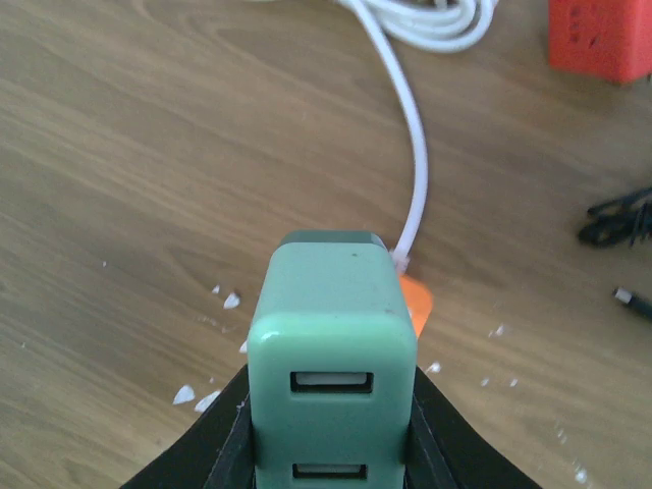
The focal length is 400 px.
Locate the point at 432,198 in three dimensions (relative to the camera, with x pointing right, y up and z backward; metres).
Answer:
(0.061, 0.028, -0.233)

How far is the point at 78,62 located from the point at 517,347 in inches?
12.93

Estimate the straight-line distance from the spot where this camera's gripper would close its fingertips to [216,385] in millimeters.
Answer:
151

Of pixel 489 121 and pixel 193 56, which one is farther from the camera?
pixel 193 56

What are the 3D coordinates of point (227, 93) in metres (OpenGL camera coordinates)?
(-0.064, 0.098, -0.254)

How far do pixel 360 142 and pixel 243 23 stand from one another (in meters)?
0.114

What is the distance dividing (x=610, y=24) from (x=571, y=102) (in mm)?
53

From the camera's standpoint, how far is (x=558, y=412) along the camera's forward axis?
210 mm

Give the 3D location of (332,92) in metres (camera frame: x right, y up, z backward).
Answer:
(0.003, 0.096, -0.249)

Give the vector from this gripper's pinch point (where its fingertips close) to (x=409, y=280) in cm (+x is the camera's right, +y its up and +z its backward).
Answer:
(3.9, 1.6, -10.0)

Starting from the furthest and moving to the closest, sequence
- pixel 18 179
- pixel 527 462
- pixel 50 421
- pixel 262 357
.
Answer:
pixel 18 179, pixel 50 421, pixel 527 462, pixel 262 357

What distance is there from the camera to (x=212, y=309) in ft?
0.761

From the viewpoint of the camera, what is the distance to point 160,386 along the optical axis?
22.7 cm

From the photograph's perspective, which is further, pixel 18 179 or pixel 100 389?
pixel 18 179

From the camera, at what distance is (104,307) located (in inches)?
9.32

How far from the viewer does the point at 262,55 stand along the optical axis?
0.841 ft

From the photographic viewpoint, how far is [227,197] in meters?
0.242

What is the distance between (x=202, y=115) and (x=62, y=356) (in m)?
0.168

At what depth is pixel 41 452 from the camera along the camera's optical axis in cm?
22.5

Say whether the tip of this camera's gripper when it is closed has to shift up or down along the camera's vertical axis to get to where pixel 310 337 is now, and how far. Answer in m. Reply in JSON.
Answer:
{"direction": "up", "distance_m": 0.019}

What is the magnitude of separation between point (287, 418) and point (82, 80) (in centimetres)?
28.8

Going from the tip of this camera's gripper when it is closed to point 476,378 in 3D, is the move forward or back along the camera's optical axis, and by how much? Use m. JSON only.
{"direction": "forward", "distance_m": 0.120}

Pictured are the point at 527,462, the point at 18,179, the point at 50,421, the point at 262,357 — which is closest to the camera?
the point at 262,357

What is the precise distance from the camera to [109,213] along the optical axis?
0.807 ft

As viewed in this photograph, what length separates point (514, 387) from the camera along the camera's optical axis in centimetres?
21.4

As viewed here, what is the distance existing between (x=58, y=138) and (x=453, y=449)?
11.60 inches

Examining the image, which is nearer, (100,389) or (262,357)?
(262,357)
